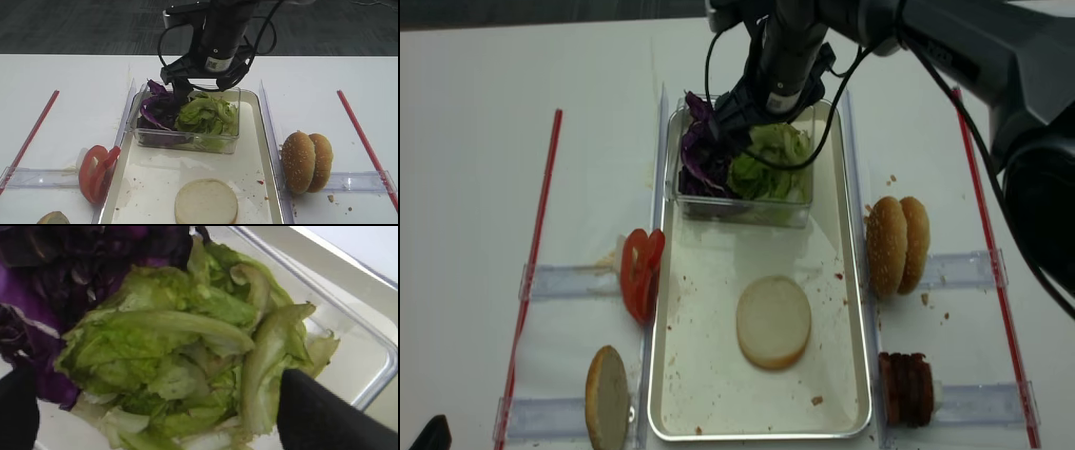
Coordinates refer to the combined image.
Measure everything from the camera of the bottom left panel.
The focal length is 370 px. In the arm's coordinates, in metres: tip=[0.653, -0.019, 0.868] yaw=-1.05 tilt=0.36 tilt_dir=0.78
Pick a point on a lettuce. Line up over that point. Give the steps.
Lettuce: at (187, 360)
Spot straight below the gripper: (168, 360)
Gap right in the image ~ 0.009 m
Gap up in the image ~ -0.001 m
Image right, in the arm's axes = (cos(yaw), sin(yaw)) = (cos(-1.05), sin(-1.05)) = (0.498, -0.867)
Image up, in the arm's axes = (-sin(yaw), cos(yaw)) = (0.867, 0.498)
Move = gap right * image right + gap up * image up = 0.009 * (0.498, -0.867) + (-0.001) * (0.867, 0.498) = (0.004, -0.008) m
Target = tip + move = (0.653, -0.019) + (0.004, -0.008) = (0.657, -0.027) m
Distance to move = sqrt(0.004**2 + (-0.008)**2) = 0.009 m
Lined up to begin with (within 0.02 m)? 0.009 < 0.02, so yes
